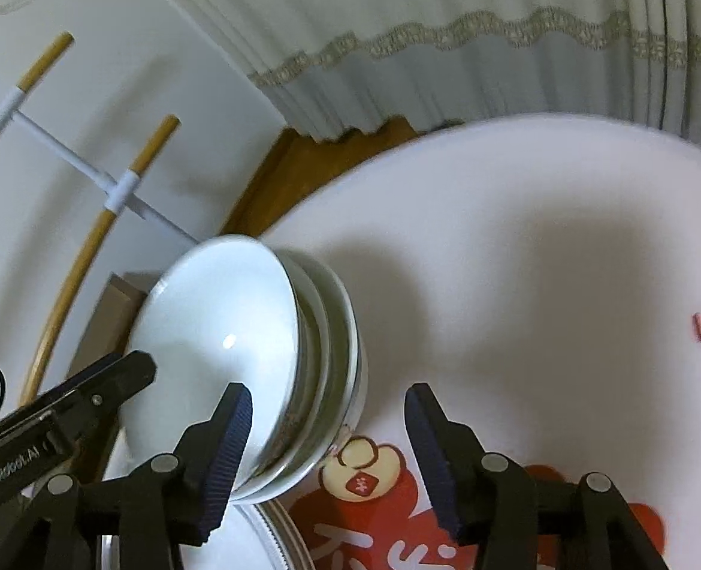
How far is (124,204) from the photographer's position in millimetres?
929

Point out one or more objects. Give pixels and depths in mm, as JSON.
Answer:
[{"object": "round table", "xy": [542, 262], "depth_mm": 189}]

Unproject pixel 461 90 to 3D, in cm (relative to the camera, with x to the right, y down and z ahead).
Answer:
(37.7, -64.3, 107.0)

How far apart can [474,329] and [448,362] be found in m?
0.023

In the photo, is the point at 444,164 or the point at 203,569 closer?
the point at 203,569

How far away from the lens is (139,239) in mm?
1269

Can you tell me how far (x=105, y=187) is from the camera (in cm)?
90.3

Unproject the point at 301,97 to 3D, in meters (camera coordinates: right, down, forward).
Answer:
(-0.188, -0.770, 1.374)

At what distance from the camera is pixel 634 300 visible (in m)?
0.153

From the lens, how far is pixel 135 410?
0.155 meters

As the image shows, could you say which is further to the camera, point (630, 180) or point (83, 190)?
point (83, 190)

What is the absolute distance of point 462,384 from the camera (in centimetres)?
18.4

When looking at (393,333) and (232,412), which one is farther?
(393,333)

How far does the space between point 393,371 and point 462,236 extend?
0.092m

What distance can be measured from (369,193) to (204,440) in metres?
0.229

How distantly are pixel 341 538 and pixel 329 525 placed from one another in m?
0.011

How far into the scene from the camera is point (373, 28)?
3.129 feet

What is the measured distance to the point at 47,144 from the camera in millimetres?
722
